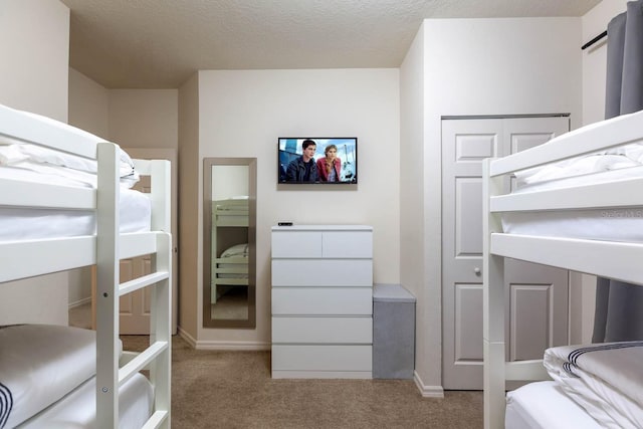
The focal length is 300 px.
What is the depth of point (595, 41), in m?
1.945
